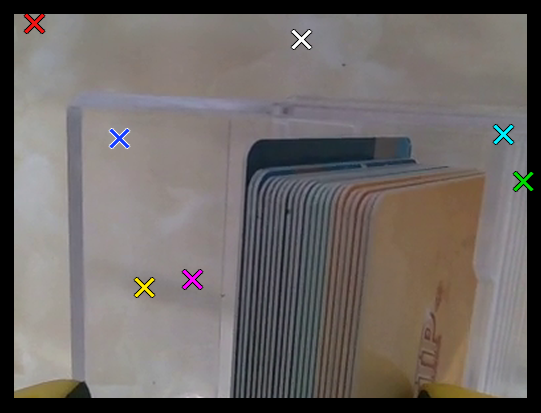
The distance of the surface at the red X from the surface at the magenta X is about 8.7 centimetres.
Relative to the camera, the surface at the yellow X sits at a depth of 15.6 centimetres.
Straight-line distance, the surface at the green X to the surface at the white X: 6.6 centimetres.
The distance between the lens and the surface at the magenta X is 15.2 centimetres.
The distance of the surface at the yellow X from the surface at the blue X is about 4.5 centimetres.
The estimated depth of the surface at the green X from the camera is 13.0 centimetres.
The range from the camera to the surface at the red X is 14.9 centimetres.
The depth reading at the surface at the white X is 13.5 centimetres.
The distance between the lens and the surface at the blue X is 15.0 centimetres.
